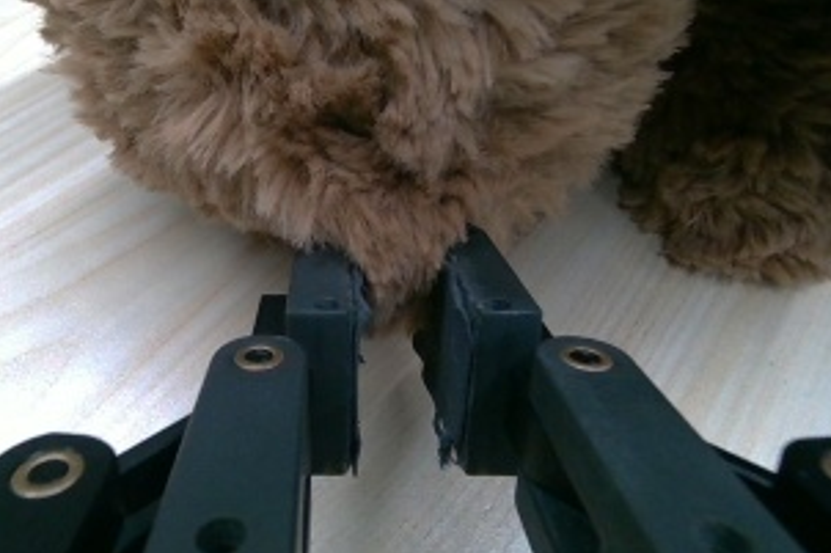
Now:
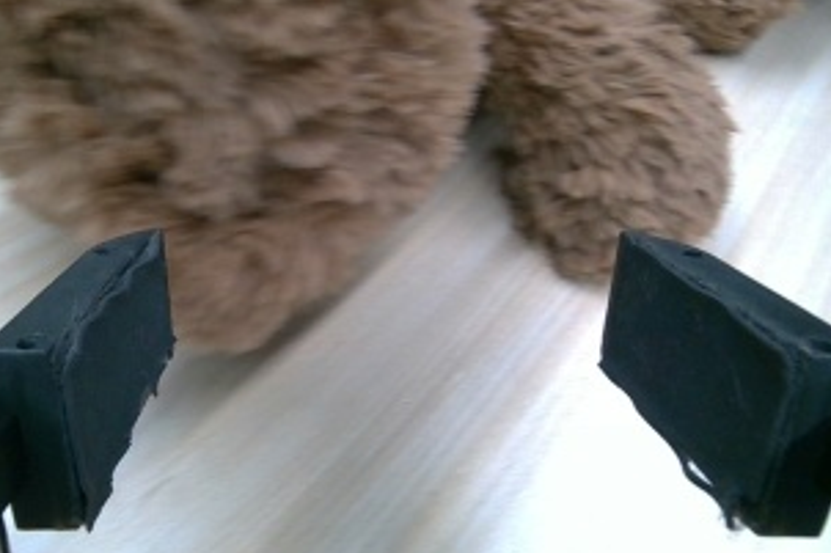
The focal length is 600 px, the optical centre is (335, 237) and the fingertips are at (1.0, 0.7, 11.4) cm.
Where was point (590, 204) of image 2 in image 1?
[729, 174]
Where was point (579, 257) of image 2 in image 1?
[705, 244]
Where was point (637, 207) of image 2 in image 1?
[793, 183]
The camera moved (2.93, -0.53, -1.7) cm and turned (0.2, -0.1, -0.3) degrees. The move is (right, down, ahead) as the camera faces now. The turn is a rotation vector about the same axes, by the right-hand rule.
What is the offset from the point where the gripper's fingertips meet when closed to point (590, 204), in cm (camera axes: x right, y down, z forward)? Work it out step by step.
In image 1: (729, 174)
Lens distortion: small
Without the rotation = (729, 174) rotated by (-0.2, 0.1, 0.3) degrees = (731, 178)
Shift in x = 731 − 590 = 141 px
Pixels from centre = 731 − 335 = 396 px
Depth = (focal length × move right − pixels from centre × move ahead) / shift = (600 × 2.93 − 396 × (-1.7)) / 141 = (1758 − (-673.2)) / 141 = 2431.2 / 141 = 17.2 cm
Right of the camera = (x − centre x) × depth / focal length = (590 − 335) × 17.2 / 600 = 7.3 cm
Down from the camera = (y − centre y) × depth / focal length = (204 − 237) × 17.2 / 600 = -0.9 cm
Offset = (right, down, depth) − fingertips = (7.3, -0.9, 17.2) − (1.0, 0.7, 11.4) = (6.3, -1.6, 5.8) cm
Between the fingers? no
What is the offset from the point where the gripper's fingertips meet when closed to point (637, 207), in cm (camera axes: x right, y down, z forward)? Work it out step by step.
In image 1: (793, 183)
Lens distortion: small
Without the rotation = (793, 183) rotated by (-0.2, 0.1, 0.3) degrees = (795, 187)
Shift in x = 795 − 637 = 158 px
Pixels from centre = 795 − 335 = 460 px
Depth = (focal length × move right − pixels from centre × move ahead) / shift = (600 × 2.93 − 460 × (-1.7)) / 158 = (1758 − (-782)) / 158 = 2540 / 158 = 16.1 cm
Right of the camera = (x − centre x) × depth / focal length = (637 − 335) × 16.1 / 600 = 8.1 cm
Down from the camera = (y − centre y) × depth / focal length = (207 − 237) × 16.1 / 600 = -0.8 cm
Offset = (right, down, depth) − fingertips = (8.1, -0.8, 16.1) − (1.0, 0.7, 11.4) = (7.1, -1.5, 4.7) cm
Between the fingers? no
